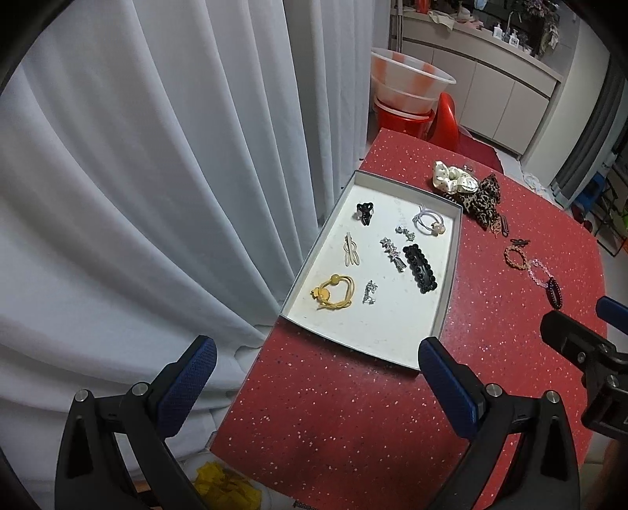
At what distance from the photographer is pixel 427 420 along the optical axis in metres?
0.259

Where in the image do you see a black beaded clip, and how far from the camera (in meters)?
[419,268], 0.346 meters

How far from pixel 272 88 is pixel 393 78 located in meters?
0.801

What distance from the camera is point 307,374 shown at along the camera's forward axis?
0.306m

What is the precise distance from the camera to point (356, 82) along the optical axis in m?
0.705

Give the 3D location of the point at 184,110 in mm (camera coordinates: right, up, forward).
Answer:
(-178, 214, 242)

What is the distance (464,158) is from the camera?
476 mm

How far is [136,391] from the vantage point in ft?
0.202

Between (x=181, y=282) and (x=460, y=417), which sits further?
(x=181, y=282)

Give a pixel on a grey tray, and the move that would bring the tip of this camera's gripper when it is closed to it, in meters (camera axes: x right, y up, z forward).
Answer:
(444, 297), offset (0.187, -0.008, 0.185)

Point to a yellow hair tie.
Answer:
(334,292)

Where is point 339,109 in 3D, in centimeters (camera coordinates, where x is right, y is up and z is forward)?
(7.6, 50.6, 65.5)

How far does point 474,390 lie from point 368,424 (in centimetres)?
25.9

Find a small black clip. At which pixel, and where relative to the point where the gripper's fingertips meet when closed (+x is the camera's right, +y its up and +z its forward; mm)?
(364, 213), offset (81, 124, 259)

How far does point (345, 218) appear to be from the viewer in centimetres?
40.6

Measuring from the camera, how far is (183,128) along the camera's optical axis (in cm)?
26.4

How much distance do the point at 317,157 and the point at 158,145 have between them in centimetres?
57.6

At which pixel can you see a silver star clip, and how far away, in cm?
(393, 254), 36.6 cm

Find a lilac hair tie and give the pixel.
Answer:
(428, 221)

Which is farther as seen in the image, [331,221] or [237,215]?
[237,215]

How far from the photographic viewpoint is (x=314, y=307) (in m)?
0.343

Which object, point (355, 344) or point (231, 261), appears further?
point (231, 261)

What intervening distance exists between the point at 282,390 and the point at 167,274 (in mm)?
245
